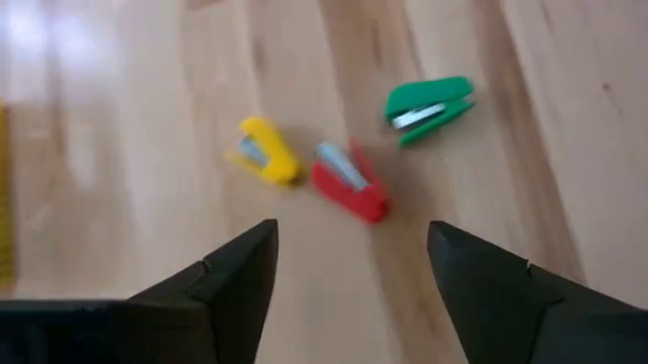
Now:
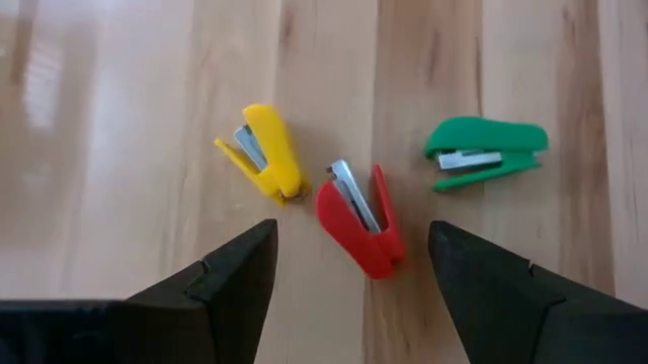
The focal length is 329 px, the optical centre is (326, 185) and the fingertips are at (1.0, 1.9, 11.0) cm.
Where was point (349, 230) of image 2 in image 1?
[342, 193]
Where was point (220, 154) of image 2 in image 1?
[230, 164]
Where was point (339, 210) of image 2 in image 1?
[330, 181]
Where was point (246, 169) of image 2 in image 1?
[253, 169]
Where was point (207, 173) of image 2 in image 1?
[224, 181]
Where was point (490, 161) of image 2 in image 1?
[435, 111]
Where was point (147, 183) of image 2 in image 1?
[181, 201]
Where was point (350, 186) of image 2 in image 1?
[335, 160]
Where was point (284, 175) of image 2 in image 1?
[282, 165]
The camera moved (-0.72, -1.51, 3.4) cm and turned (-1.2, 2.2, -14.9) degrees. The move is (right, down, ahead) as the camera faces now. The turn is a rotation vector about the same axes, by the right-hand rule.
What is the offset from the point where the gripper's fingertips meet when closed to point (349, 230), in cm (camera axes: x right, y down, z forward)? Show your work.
Match in image 1: (342, 193)
Lens distortion: small
Without the rotation = (342, 193) rotated by (1.2, -2.2, 14.9) degrees = (328, 188)
Parallax in y = 188 - 230 = -42 px
Pixels from centre = 188 - 185 = 3 px
Depth = (focal length * move down - pixels from centre * move ahead) / parallax = (329 * (-1.51) - 3 * 3.4) / (-42) = (-496.79 - 10.2) / (-42) = -506.99 / (-42) = 12.1 cm
Right of the camera = (x - centre x) * depth / focal length = (349 - 326) * 12.1 / 329 = 0.8 cm
Down from the camera = (y - centre y) * depth / focal length = (230 - 185) * 12.1 / 329 = 1.7 cm
From the fingertips = (right, down, depth) - fingertips = (0.8, 1.7, 12.1) - (1.0, 1.9, 11.0) = (-0.2, -0.2, 1.1) cm
Would the fingertips close on that exact spot? maybe
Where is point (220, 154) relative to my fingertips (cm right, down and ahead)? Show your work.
Match in image 1: (230, 164)
Lens distortion: small
Without the rotation = (230, 164) rotated by (1.2, -2.2, 14.9) degrees = (226, 131)
Parallax in y = 131 - 154 = -23 px
Pixels from centre = 131 - 185 = -54 px
Depth = (focal length * move down - pixels from centre * move ahead) / parallax = (329 * (-1.51) - (-54) * 3.4) / (-23) = (-496.79 - (-183.6)) / (-23) = -313.19 / (-23) = 13.6 cm
Right of the camera = (x - centre x) * depth / focal length = (220 - 326) * 13.6 / 329 = -4.4 cm
Down from the camera = (y - centre y) * depth / focal length = (154 - 185) * 13.6 / 329 = -1.3 cm
From the fingertips = (right, down, depth) - fingertips = (-4.4, -1.3, 13.6) - (1.0, 1.9, 11.0) = (-5.4, -3.2, 2.6) cm
Would the fingertips close on that exact spot? no
